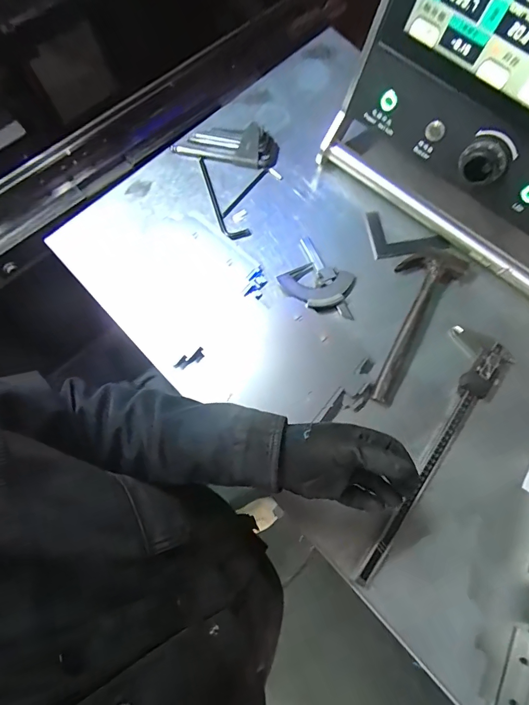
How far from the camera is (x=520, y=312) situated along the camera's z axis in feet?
2.015

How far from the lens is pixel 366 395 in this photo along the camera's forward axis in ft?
1.912

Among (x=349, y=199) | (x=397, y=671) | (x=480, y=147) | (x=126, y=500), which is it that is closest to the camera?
(x=126, y=500)

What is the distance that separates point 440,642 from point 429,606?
4.4cm

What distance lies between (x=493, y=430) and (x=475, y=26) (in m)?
0.508

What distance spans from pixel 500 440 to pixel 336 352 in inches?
10.76

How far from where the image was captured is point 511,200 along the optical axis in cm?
55.1

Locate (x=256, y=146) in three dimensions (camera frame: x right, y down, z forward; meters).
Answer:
(-0.013, -0.344, 0.661)

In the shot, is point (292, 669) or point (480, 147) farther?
point (292, 669)

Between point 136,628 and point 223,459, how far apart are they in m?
0.162

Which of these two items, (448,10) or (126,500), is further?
(448,10)

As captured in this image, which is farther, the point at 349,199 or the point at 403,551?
the point at 349,199

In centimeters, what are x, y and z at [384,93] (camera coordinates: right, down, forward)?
(16.3, -35.1, 53.8)

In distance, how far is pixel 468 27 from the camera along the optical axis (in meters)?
0.440

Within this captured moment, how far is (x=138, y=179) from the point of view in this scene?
0.670m

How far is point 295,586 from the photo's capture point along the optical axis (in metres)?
1.411

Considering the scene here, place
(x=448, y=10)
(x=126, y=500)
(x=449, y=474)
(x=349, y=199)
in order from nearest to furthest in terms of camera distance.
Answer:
(x=126, y=500) < (x=448, y=10) < (x=449, y=474) < (x=349, y=199)

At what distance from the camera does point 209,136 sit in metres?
0.691

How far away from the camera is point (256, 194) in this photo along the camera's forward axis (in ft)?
2.202

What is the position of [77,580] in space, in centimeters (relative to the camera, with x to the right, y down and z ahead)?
(-12.5, 15.2, 26.5)

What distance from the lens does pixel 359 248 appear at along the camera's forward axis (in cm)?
64.4

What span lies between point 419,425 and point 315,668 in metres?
1.236

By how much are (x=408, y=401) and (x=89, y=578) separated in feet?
1.548
